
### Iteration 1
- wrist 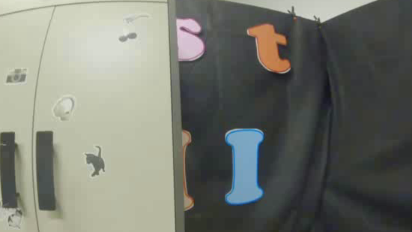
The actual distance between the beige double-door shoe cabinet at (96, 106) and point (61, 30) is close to 230mm.
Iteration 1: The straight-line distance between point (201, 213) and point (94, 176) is 565mm.

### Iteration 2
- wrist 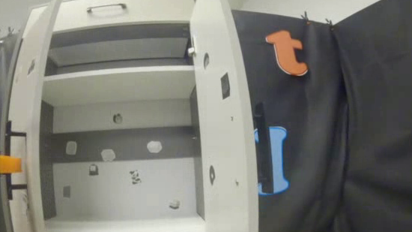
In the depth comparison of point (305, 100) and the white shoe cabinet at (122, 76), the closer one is the white shoe cabinet at (122, 76).
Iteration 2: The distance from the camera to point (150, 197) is 664mm.
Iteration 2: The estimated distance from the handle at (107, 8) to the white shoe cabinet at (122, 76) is 208mm.
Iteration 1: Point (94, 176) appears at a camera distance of 370mm.
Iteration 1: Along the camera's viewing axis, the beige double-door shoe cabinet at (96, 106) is 402mm out.
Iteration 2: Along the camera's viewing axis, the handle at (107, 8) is 499mm out.
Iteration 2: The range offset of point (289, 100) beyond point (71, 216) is 252mm.
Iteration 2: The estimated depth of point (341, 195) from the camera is 777mm.
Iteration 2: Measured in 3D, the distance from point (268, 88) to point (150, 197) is 577mm.
